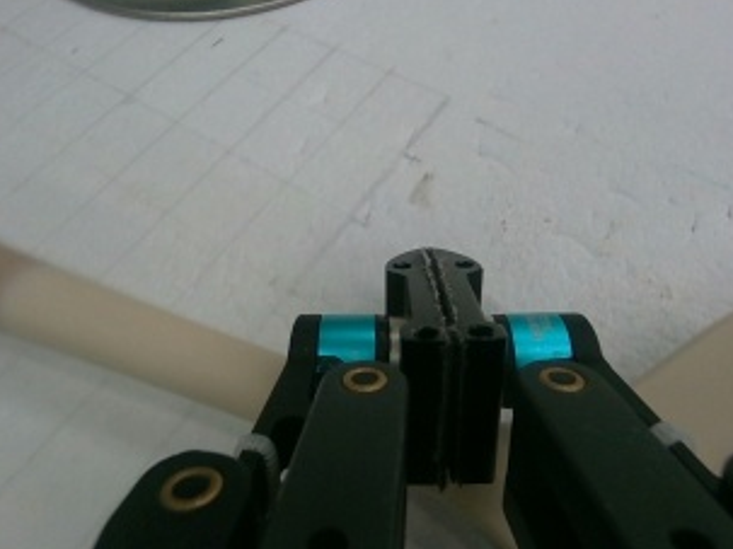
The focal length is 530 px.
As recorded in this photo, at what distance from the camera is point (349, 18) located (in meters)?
0.165

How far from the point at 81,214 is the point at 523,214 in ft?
0.357

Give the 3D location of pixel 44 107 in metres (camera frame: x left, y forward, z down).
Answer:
(0.092, 0.151, -0.048)

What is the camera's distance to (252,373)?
101 mm

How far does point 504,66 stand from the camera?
0.495 ft

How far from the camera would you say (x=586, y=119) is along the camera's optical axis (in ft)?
0.457

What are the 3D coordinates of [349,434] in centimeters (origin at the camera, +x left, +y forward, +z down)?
(0.2, 5.7, 1.7)

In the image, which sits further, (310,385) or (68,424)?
(68,424)

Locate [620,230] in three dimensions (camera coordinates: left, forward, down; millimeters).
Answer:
(-60, 122, -10)

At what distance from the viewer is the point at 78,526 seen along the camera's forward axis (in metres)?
0.096

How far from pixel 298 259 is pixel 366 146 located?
38 millimetres

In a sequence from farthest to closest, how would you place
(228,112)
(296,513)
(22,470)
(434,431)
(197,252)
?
(228,112), (197,252), (22,470), (434,431), (296,513)

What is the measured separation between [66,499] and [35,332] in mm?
38

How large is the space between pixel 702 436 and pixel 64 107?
0.568 feet

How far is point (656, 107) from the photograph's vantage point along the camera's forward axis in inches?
5.53

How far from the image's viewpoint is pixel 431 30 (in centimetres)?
16.0

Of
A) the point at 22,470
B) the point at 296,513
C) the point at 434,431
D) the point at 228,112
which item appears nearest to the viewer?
the point at 296,513

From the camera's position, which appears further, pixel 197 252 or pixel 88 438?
pixel 197 252

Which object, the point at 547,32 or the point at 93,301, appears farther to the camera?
the point at 547,32

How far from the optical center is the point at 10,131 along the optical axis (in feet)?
0.481

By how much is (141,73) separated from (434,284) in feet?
0.396

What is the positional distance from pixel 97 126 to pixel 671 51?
0.165 metres

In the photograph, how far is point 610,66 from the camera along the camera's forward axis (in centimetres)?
14.9
